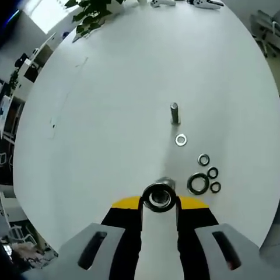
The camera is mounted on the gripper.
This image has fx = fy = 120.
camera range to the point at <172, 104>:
0.144 metres
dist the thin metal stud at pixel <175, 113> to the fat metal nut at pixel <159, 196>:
0.106 metres
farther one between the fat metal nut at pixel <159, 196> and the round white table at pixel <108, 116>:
the round white table
